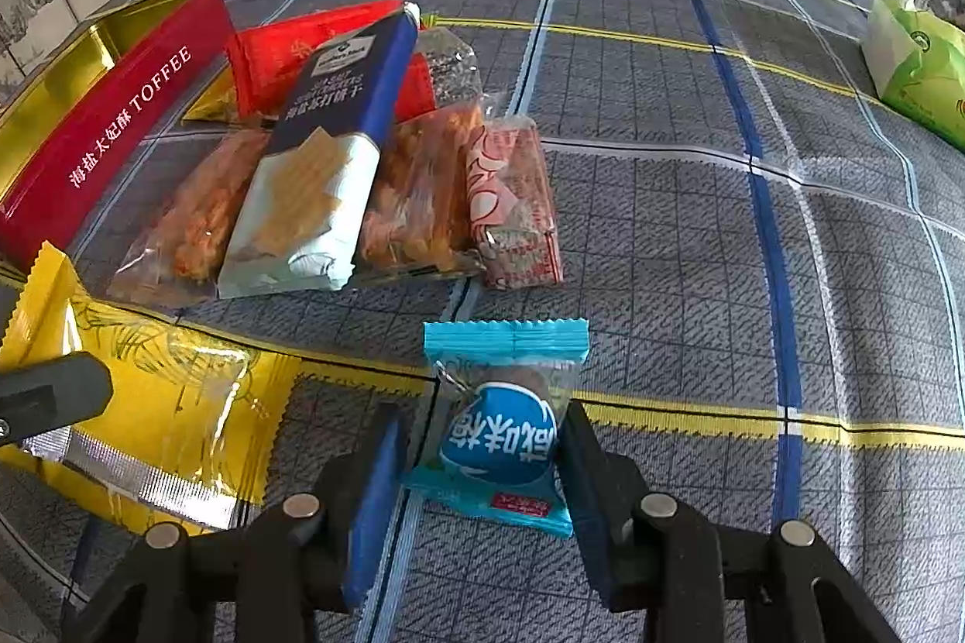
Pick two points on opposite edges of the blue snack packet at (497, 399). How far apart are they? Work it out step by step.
True size ≈ 5.0 cm
Opposite edges: (487, 517), (504, 321)
Size in pixels = √((504 − 487)² + (517 − 321)²) = 197 px
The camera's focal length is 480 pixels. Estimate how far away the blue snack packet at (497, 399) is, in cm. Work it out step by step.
Distance = focal length × true size / size in pixels = 480 × 5.0 / 197 = 12.2 cm
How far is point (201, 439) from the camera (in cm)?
11.7
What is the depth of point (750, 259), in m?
0.148
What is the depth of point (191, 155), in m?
0.210
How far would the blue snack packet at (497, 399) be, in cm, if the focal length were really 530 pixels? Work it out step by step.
Distance = focal length × true size / size in pixels = 530 × 5.0 / 197 = 13.5 cm
